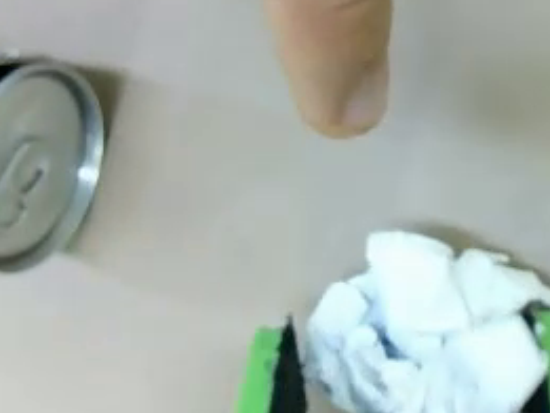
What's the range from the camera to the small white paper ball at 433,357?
The small white paper ball at 433,357 sits about 13.9 centimeters away.
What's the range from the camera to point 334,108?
Point 334,108 sits about 12.7 centimeters away.
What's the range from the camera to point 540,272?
Point 540,272 sits about 16.1 centimeters away.
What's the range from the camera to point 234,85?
Point 234,85 sits about 18.9 centimeters away.
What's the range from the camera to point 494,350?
Point 494,350 sits about 13.1 centimeters away.
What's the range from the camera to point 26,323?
Point 26,323 sits about 21.3 centimeters away.
